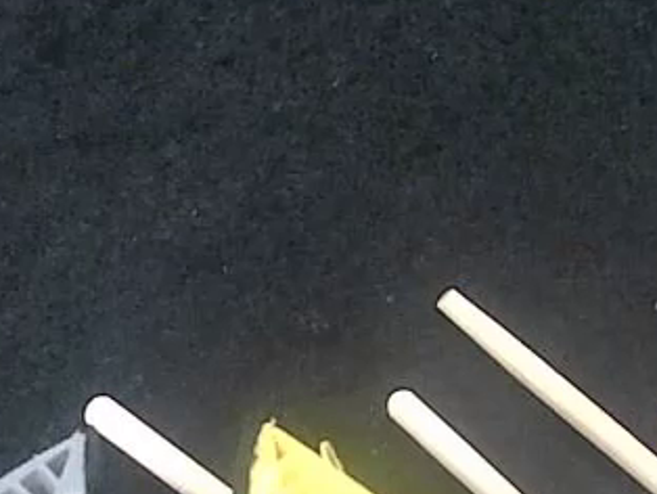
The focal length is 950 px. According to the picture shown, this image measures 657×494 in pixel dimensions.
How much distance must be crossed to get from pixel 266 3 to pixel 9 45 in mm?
50

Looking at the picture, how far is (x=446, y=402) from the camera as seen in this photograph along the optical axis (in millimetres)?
175

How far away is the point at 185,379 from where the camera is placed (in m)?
0.164

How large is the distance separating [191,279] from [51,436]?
3.7 centimetres

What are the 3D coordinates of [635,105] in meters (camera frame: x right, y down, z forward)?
(0.060, -0.028, 0.204)

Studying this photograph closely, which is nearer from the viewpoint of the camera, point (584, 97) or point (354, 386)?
point (354, 386)

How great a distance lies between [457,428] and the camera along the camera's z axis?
175mm

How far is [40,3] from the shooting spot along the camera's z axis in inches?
6.90

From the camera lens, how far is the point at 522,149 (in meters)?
0.194

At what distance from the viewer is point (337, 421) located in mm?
169

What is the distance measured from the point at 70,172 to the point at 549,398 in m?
0.096

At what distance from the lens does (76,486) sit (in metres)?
0.113

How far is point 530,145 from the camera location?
19.5 cm

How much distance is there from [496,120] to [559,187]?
1.8cm

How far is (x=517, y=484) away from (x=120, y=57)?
4.19 inches

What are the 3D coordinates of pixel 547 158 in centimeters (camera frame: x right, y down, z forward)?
(4.2, -1.7, 19.5)

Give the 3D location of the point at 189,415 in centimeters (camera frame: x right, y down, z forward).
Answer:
(-2.4, 2.9, 16.2)

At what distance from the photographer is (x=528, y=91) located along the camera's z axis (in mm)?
198
